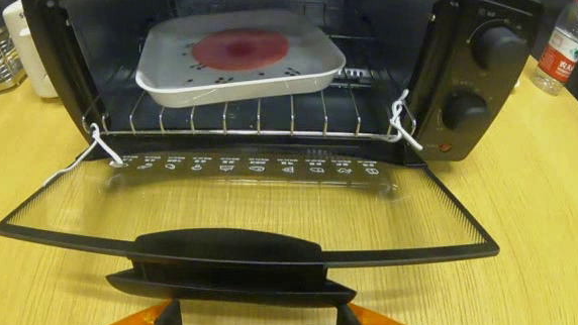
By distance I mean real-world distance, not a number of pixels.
**Question:** How far is the spot at pixel (507,62) away from the spot at pixel (150,276)?
**Answer:** 25.8 cm.

**Question:** Next, the distance between the spot at pixel (366,323) and the spot at pixel (115,89).
**Answer:** 26.4 cm.

**Question:** Please compare the spot at pixel (150,276) and the spot at pixel (483,47) and say which is nearer to the camera.
**Answer:** The spot at pixel (150,276).

**Question:** Find how much deeper the spot at pixel (233,141) is than the spot at pixel (366,323) in this image.
**Answer:** 11.8 cm.

**Question:** The spot at pixel (115,89) or the spot at pixel (507,62), farther from camera?
**Answer:** The spot at pixel (115,89).

